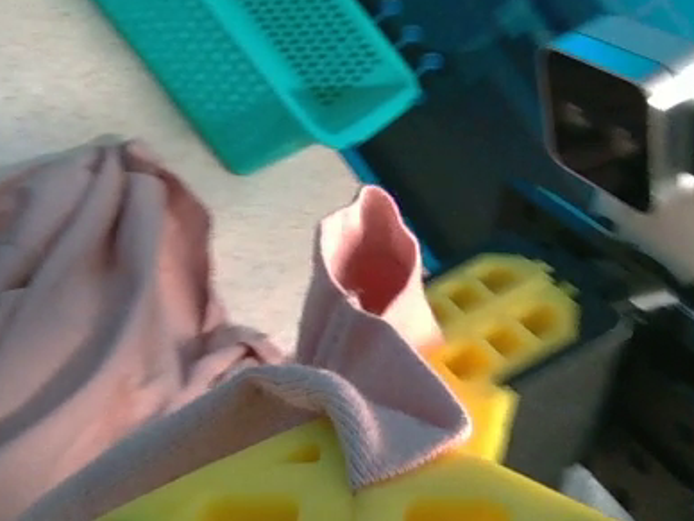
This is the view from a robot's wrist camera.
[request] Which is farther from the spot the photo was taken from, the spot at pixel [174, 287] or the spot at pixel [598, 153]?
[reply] spot at pixel [174, 287]
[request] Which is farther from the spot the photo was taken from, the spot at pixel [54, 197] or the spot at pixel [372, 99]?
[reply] spot at pixel [372, 99]
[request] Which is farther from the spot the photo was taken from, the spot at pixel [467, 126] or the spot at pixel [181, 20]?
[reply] spot at pixel [467, 126]
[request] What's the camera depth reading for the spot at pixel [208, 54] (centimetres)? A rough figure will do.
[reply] 53
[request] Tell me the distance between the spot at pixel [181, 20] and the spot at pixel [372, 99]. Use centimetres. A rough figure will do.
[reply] 23
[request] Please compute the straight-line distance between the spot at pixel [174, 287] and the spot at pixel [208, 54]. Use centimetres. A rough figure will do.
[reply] 19
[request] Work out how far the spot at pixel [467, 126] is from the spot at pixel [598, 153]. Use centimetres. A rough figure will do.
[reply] 56
